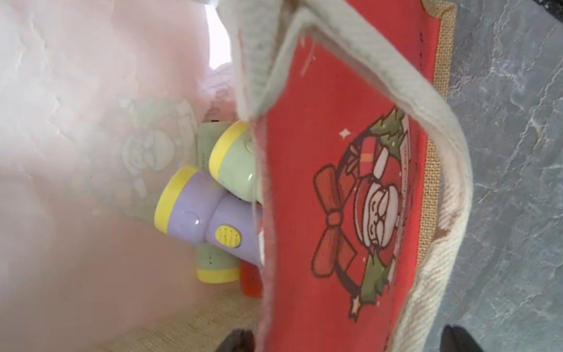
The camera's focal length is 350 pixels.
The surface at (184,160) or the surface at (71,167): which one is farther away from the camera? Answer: the surface at (184,160)
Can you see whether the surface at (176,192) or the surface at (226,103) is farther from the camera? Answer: the surface at (226,103)
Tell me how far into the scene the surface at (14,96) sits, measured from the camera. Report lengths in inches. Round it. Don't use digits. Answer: nine inches
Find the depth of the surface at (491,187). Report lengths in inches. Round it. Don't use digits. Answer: nine inches
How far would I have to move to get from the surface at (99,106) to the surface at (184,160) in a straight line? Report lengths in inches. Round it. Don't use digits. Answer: three inches
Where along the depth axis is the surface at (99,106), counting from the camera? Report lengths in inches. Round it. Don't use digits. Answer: ten inches
